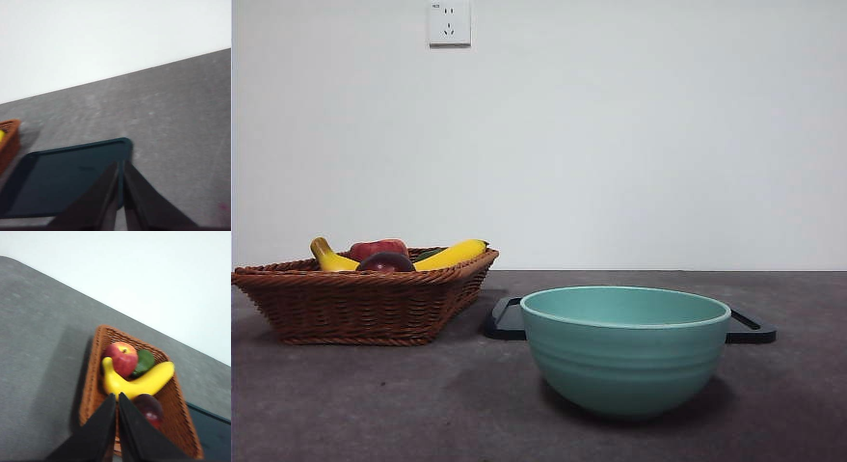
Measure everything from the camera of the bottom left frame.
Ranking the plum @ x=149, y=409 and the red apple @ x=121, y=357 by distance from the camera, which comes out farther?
red apple
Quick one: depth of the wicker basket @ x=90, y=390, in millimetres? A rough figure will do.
310
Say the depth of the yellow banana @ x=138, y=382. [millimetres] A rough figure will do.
398
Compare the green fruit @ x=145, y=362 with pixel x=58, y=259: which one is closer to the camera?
green fruit @ x=145, y=362
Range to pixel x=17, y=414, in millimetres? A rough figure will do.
300
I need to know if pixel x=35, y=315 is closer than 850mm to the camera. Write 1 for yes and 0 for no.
1
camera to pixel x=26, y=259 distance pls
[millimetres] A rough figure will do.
685
